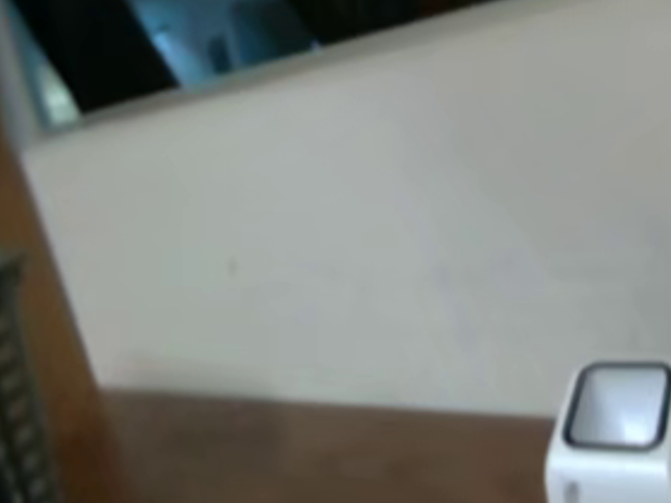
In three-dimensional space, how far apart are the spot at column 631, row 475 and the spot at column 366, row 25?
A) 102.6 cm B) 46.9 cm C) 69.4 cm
B)
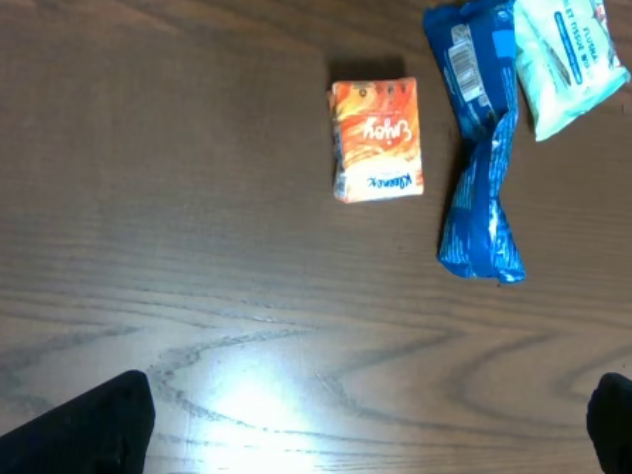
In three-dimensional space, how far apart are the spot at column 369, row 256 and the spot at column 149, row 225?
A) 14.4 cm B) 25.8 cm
A)
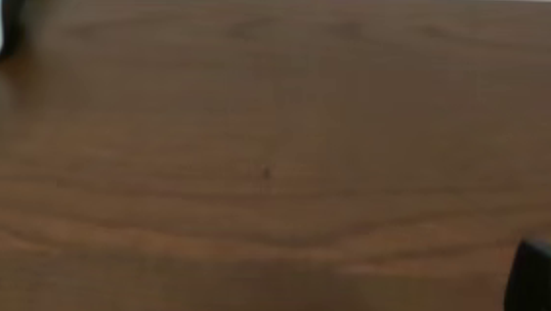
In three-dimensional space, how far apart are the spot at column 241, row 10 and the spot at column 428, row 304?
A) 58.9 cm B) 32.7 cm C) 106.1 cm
B)
